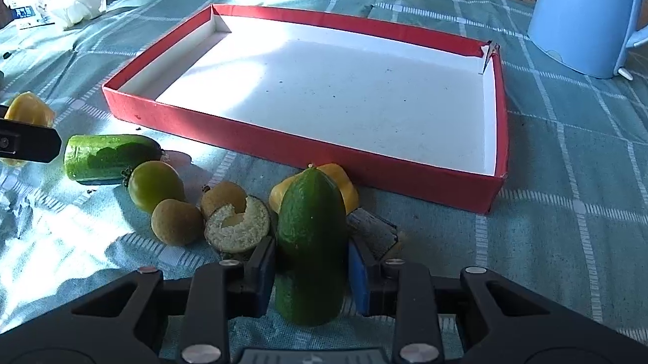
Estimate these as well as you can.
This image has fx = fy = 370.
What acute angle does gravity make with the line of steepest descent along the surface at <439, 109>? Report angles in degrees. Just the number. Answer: 88
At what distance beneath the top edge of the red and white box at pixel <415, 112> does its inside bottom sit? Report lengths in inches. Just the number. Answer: 1.2
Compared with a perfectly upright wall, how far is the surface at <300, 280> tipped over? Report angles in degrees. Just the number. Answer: 29
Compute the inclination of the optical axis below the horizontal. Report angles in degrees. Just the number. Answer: 48
